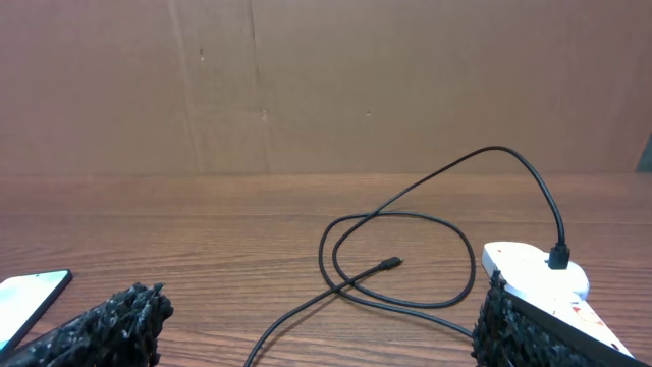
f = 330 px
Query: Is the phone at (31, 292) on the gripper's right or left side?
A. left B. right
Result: A
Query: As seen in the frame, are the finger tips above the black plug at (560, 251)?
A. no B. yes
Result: A
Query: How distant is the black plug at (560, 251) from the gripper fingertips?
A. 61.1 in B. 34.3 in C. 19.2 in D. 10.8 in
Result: D
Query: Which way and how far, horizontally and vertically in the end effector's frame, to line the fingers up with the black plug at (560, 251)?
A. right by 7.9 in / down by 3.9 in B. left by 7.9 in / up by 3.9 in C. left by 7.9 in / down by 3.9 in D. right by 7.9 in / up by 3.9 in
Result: A
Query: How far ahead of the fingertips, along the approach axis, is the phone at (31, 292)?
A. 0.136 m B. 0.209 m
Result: B
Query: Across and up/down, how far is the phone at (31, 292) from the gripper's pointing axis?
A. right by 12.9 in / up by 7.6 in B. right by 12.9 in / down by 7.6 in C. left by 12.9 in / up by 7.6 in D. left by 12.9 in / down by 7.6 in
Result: D
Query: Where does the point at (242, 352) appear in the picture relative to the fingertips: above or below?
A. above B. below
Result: B
